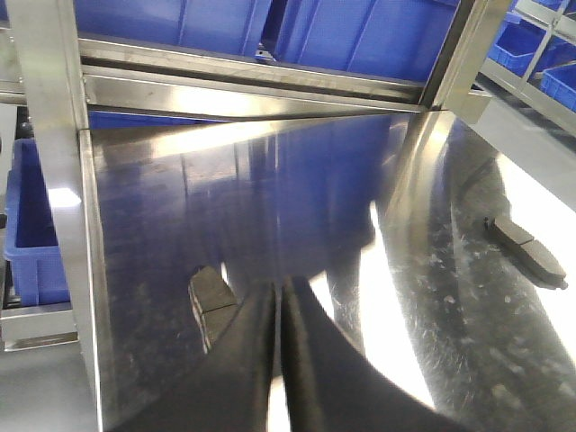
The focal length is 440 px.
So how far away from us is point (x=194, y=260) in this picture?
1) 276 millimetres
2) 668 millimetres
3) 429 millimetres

3

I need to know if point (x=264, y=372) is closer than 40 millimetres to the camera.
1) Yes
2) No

2

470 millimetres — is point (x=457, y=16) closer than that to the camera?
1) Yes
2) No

2

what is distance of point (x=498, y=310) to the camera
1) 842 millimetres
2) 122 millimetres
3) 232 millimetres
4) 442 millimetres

4

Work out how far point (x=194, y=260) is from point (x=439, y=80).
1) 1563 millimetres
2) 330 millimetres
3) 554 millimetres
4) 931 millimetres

3

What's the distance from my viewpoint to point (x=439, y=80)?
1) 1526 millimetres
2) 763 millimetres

2

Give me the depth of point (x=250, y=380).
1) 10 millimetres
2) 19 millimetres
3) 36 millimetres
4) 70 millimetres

4

